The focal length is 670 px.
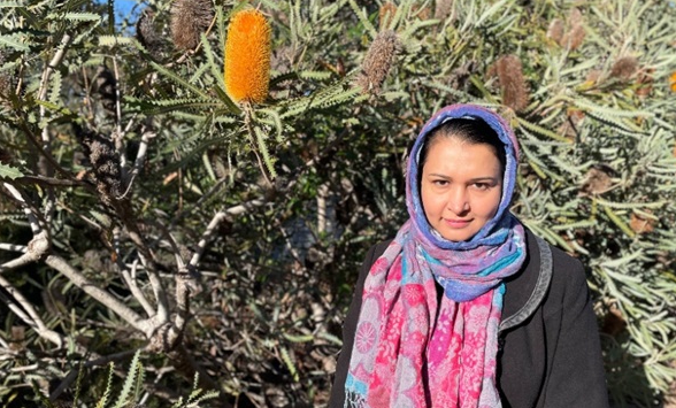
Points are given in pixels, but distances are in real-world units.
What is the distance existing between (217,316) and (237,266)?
258 millimetres

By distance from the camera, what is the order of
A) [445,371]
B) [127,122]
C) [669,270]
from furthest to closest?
[669,270], [127,122], [445,371]

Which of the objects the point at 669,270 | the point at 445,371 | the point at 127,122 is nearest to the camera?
the point at 445,371

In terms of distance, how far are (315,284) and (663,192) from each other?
1657mm

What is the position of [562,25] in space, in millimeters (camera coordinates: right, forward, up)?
(1160, 3449, 920)

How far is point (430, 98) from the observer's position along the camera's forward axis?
2.62 metres

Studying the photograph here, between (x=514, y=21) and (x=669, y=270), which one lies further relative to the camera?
(x=669, y=270)

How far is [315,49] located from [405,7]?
43 centimetres

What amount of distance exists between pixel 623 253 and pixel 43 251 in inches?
96.1

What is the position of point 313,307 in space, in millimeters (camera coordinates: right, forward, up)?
(-116, 3123, -484)

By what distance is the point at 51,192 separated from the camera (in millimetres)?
1851

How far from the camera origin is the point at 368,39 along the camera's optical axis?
2543mm

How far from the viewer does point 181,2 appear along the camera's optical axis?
1560 millimetres

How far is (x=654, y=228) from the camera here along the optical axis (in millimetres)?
3115

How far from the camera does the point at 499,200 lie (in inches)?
59.5

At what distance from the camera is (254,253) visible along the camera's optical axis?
123 inches

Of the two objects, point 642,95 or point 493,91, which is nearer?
point 493,91

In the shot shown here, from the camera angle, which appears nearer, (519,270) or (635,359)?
(519,270)

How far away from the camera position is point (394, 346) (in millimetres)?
1599

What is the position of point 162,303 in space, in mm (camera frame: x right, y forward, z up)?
(-558, 2127, -319)

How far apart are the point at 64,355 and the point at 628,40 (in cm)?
264

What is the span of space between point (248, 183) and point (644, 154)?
1.74m

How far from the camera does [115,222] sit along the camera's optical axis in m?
1.89
